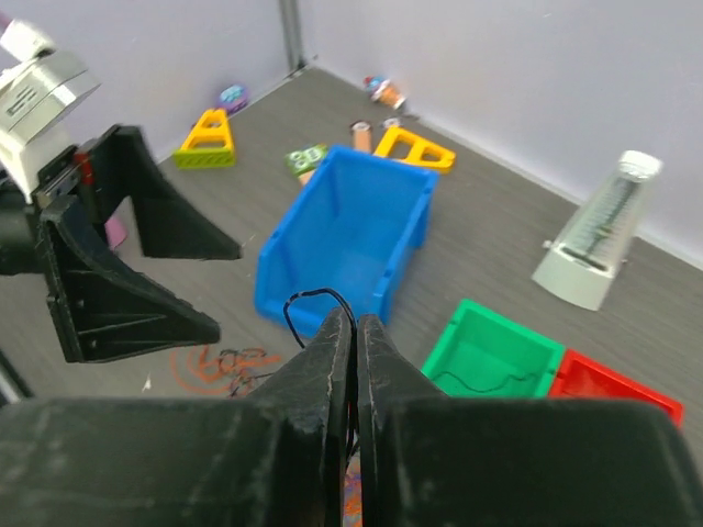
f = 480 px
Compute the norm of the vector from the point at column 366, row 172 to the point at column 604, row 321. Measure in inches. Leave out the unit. 14.4
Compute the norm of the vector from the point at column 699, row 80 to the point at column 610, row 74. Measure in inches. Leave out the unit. 3.9
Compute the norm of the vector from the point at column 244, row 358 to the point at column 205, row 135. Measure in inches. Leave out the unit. 16.6
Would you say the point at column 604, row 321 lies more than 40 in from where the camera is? nope
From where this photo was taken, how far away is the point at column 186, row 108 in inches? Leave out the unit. 34.2
